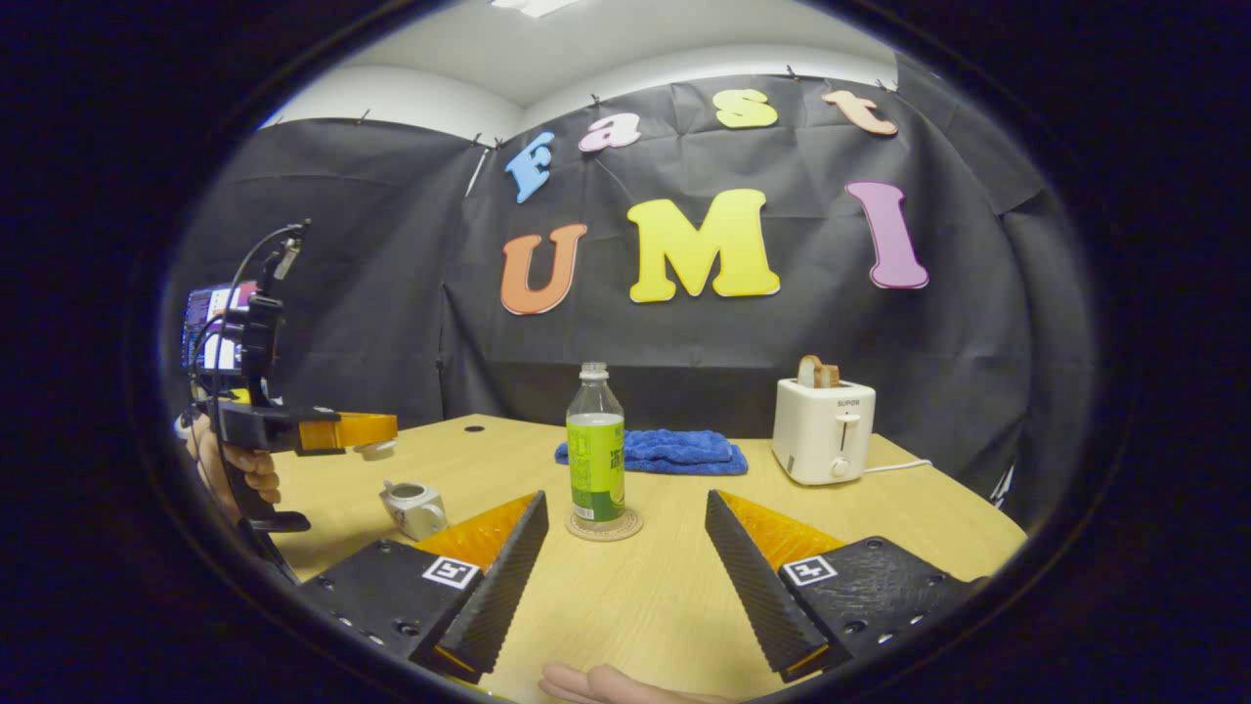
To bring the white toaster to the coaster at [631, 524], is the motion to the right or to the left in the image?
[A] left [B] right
[A]
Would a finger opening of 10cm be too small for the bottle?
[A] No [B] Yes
[A]
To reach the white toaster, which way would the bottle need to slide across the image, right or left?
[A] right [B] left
[A]
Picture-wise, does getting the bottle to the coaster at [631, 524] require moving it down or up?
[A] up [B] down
[B]
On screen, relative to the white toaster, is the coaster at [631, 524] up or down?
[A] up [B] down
[B]
